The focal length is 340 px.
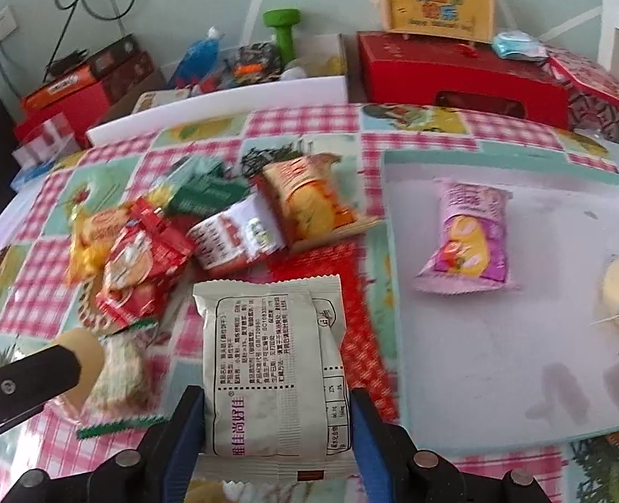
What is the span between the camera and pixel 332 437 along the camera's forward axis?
0.10 meters

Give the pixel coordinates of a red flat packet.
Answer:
[321,268]

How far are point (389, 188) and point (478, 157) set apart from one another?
0.294 feet

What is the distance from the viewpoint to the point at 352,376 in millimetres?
173

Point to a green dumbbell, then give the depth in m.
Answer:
(283, 30), 0.562 m

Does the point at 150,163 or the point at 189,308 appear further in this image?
the point at 150,163

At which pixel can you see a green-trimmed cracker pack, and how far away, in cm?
(120, 385), 16.8 cm

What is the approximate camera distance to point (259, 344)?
0.12 metres

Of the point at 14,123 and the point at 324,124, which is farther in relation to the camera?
the point at 14,123

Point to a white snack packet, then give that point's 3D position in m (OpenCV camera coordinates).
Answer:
[275, 363], at (-0.011, 0.038, 0.112)

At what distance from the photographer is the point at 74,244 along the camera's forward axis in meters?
0.23

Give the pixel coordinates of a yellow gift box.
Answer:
[438,0]

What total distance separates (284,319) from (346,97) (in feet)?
1.23

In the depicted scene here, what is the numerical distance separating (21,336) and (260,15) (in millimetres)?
698

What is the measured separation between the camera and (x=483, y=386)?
0.539ft

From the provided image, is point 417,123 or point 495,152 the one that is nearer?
point 495,152

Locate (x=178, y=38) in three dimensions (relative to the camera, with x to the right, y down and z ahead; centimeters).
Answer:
(-27.2, -49.4, 61.4)

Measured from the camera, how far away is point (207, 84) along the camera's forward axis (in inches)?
22.18

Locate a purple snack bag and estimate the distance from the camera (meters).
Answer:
[467, 242], 0.189 meters

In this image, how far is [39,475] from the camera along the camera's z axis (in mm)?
48

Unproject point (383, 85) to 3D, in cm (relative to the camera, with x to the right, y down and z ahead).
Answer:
(10.8, -23.9, 43.5)

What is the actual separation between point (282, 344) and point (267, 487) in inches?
3.66

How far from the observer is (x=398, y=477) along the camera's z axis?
6.5 centimetres
